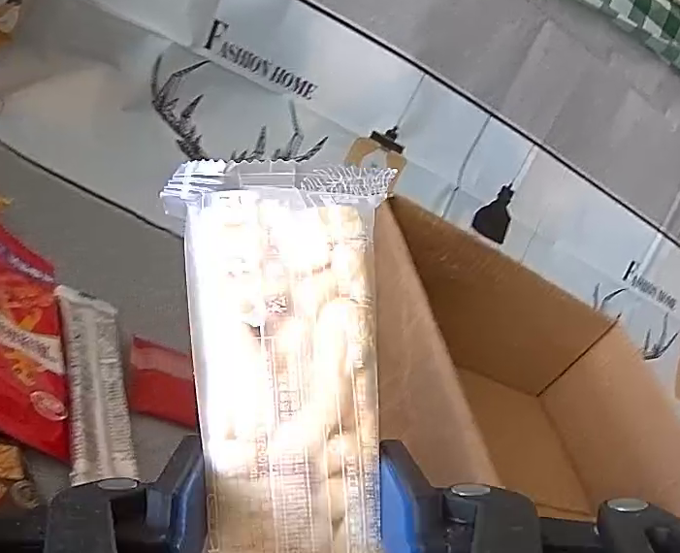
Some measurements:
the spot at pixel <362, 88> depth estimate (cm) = 69.6
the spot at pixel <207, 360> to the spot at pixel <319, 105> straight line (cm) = 58.1
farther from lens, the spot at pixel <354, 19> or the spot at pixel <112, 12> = spot at pixel <354, 19>
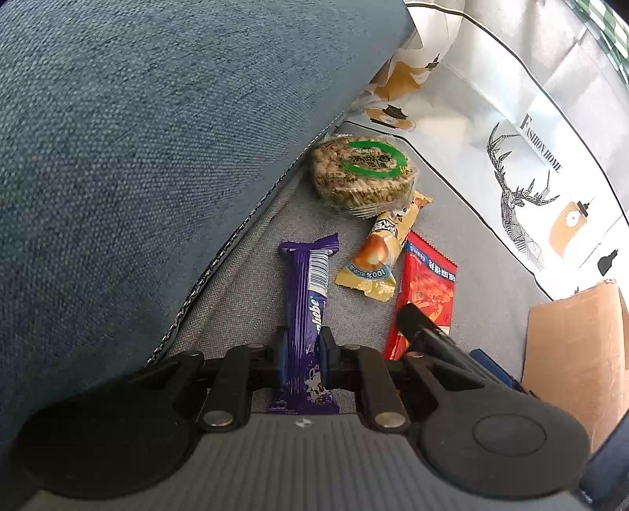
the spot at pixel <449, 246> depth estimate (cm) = 25.8
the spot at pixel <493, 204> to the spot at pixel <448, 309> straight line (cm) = 21.5
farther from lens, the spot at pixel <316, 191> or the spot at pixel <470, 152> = spot at pixel <470, 152>
